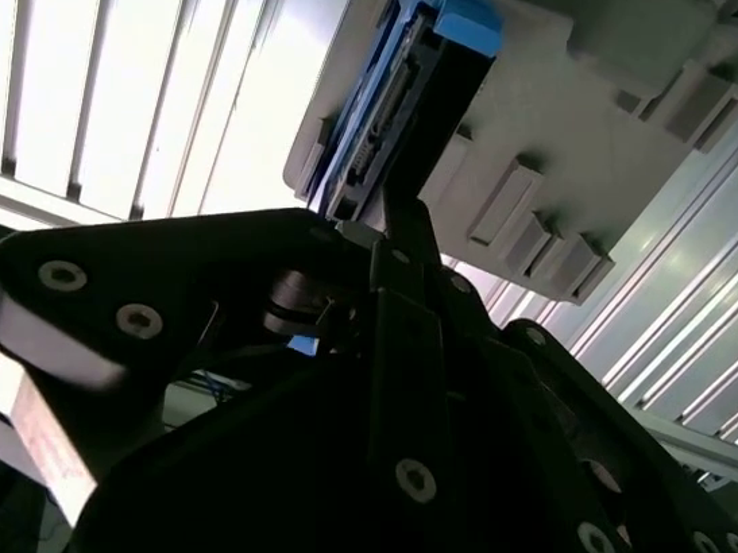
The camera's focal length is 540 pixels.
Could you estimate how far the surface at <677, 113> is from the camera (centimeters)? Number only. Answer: 28.8
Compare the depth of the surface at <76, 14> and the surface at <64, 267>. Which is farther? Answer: surface at <76, 14>
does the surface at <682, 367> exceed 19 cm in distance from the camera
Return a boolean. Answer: true
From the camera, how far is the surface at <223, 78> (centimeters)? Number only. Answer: 28.9
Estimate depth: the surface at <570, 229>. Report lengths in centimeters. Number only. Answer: 33.0
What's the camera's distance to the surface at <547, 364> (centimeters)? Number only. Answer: 11.4
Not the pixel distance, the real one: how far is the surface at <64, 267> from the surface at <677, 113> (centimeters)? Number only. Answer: 31.1
